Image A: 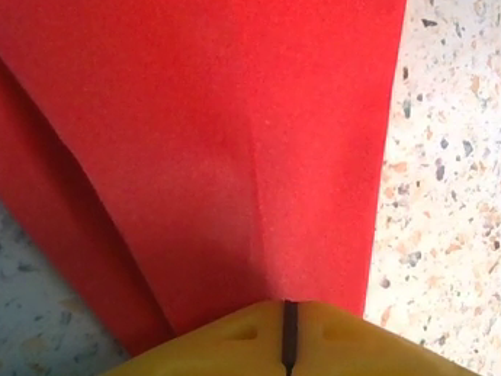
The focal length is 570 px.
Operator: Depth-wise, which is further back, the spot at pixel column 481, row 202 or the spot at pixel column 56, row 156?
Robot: the spot at pixel column 481, row 202
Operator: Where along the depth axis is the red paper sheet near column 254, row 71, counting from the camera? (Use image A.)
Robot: approx. 3.4 in
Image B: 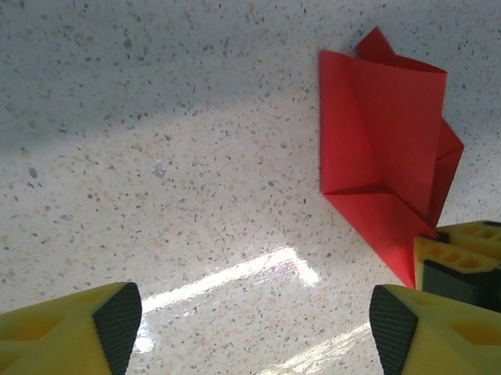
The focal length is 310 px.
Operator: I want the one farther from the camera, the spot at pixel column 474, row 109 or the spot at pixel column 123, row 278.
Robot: the spot at pixel column 474, row 109
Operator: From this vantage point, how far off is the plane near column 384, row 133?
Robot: approx. 8.1 in
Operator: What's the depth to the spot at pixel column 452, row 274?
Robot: approx. 6.7 in
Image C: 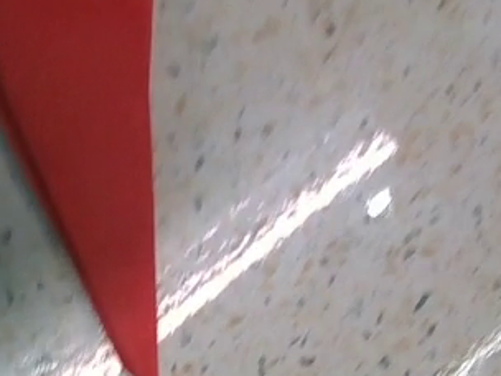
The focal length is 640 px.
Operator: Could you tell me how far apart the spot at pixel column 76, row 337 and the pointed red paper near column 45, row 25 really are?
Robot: approx. 2.3 in
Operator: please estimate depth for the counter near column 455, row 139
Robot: approx. 6.1 in
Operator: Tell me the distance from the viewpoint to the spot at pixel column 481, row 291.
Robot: approx. 6.6 in
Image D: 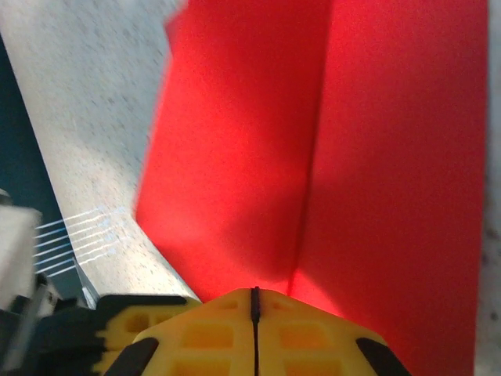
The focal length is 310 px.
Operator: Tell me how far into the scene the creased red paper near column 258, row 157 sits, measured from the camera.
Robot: approx. 3.2 in
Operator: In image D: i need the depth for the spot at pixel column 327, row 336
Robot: approx. 2.5 in
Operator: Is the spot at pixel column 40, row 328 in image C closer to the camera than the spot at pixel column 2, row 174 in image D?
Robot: yes
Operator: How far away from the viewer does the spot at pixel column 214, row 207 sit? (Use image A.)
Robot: approx. 3.4 in
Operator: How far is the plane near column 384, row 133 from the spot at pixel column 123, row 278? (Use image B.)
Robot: approx. 7.5 in
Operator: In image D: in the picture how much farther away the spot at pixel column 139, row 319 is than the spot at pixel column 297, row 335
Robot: approx. 2.4 in
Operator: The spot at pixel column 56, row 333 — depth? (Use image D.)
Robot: approx. 4.6 in
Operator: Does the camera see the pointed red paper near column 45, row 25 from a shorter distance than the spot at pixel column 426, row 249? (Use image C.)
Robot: yes
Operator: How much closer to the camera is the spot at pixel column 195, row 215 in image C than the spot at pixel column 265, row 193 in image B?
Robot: 2.8 in
